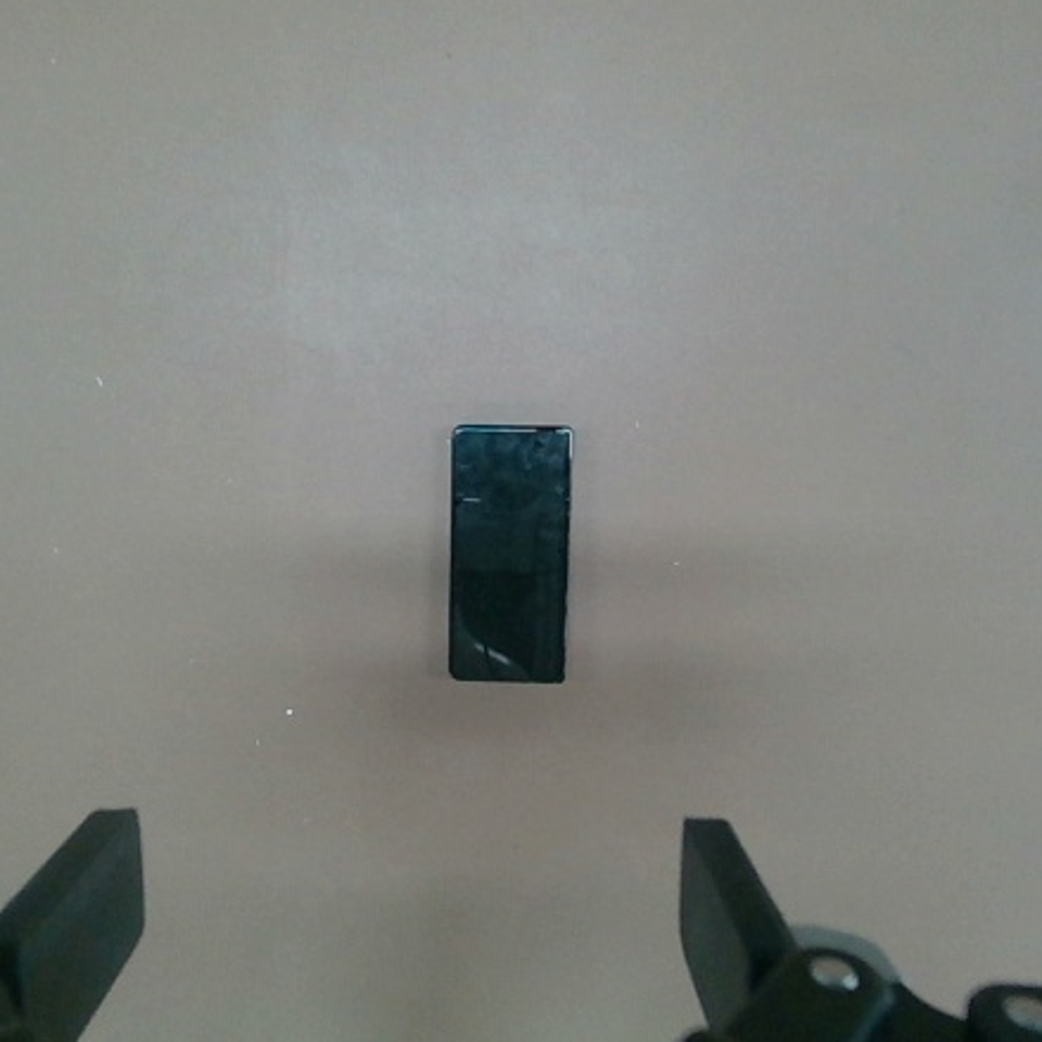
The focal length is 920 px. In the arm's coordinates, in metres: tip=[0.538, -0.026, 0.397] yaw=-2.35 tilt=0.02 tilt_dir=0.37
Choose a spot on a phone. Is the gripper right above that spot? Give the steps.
Phone: pixel (509, 542)
Spot straight below the gripper: (471, 534)
Offset right in the picture ≈ 0.023 m
Offset up in the picture ≈ -0.006 m
Picture right, in the arm's axes = (cos(yaw), sin(yaw)) = (cos(-2.35), sin(-2.35)) = (-0.703, -0.711)
Picture up, in the arm's axes = (-sin(yaw), cos(yaw)) = (0.711, -0.703)
Move = offset right × picture right + offset up × picture up = 0.023 × (-0.703, -0.711) + (-0.006) × (0.711, -0.703) = (-0.020, -0.012) m
Target = tip + move = (0.538, -0.026) + (-0.020, -0.012) = (0.518, -0.038) m
Length of the move = √((-0.020)² + (-0.012)²) = 0.023 m
Lined up (within 0.02 m)? 0.023 ≥ 0.02, so no
